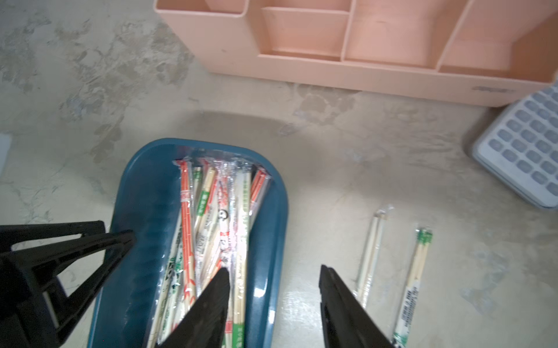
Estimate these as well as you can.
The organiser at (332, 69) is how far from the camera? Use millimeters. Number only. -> 194
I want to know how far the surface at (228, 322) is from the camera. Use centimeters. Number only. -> 21.0
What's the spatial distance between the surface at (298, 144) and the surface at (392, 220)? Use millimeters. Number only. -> 127
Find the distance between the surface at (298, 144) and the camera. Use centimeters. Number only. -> 23.2
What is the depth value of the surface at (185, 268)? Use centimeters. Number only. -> 21.6
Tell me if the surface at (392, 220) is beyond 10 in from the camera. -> no
